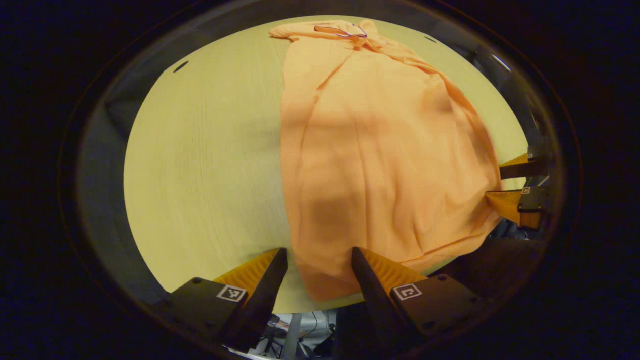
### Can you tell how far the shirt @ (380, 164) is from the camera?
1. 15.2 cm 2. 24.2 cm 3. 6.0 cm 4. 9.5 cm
1. 15.2 cm

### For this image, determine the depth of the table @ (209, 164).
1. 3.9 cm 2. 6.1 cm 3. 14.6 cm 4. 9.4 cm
3. 14.6 cm

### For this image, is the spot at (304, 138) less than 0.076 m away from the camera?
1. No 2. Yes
1. No

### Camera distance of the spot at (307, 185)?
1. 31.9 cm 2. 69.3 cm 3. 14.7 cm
3. 14.7 cm

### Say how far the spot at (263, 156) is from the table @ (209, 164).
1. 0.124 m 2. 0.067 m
2. 0.067 m

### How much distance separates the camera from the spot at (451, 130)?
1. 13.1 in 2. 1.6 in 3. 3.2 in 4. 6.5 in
4. 6.5 in

